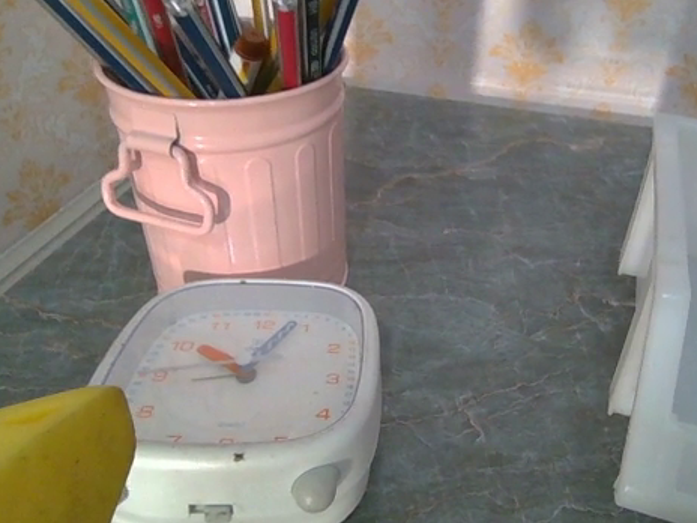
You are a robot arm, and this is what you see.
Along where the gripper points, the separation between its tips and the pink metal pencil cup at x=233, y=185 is 128mm.
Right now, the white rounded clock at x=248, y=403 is 118mm from the gripper tips.
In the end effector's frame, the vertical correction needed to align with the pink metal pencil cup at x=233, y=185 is 20mm down.
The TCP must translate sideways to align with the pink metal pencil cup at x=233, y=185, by 72mm to the left.
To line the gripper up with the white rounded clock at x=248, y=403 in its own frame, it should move 58mm to the left and 73mm down.
